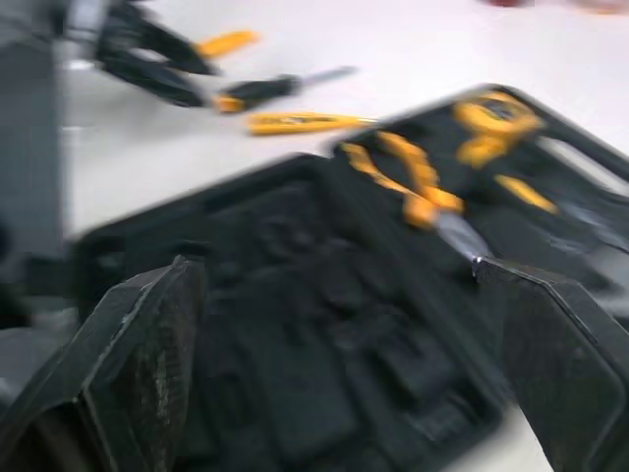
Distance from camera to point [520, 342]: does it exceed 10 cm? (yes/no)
no
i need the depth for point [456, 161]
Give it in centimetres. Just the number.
28.6
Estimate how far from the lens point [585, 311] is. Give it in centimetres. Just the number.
6.4
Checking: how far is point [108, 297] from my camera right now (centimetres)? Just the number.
6.8
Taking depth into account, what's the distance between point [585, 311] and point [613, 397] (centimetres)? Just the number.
1.4
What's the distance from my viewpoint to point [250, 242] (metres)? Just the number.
0.265
